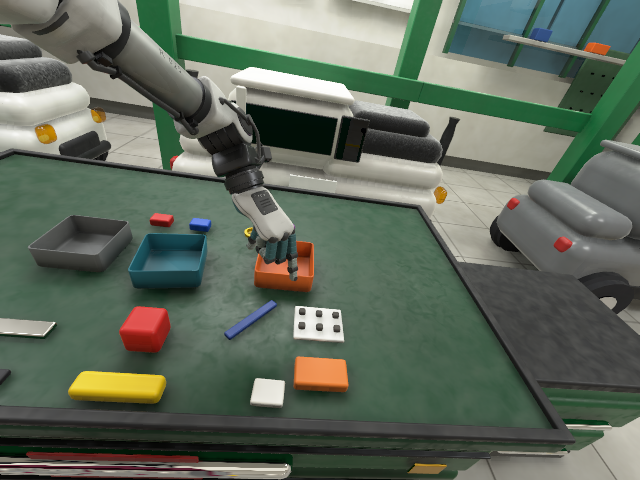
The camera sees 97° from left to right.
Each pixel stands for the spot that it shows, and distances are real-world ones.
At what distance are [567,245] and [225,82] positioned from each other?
4136 mm

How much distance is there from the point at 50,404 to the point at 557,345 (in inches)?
52.29

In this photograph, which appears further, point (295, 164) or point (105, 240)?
point (295, 164)

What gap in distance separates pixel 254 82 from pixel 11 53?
1.635m

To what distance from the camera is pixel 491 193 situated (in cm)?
405.0

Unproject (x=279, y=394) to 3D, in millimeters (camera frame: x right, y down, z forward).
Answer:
(-64, 242, 443)

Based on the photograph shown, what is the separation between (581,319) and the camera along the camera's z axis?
110.0 cm

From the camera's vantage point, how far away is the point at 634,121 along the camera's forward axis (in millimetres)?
4301

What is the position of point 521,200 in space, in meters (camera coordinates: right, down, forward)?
(1.685, -0.330, 2.360)

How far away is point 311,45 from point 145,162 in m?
2.491

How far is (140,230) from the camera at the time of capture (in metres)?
0.726

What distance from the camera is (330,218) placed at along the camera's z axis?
3.066 ft

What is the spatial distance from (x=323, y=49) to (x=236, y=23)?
3.617 ft

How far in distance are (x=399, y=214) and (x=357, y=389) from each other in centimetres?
69.8

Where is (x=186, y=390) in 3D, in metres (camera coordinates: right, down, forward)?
(-0.206, 0.233, 0.436)

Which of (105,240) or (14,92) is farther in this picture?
(14,92)

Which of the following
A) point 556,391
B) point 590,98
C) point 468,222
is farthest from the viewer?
point 590,98

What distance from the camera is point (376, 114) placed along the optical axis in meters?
1.895

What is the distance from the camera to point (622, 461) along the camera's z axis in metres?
1.334

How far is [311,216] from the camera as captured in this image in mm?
925

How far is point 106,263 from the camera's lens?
1.963 ft

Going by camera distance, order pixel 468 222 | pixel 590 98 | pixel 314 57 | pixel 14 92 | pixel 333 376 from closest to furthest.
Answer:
pixel 333 376, pixel 14 92, pixel 468 222, pixel 314 57, pixel 590 98
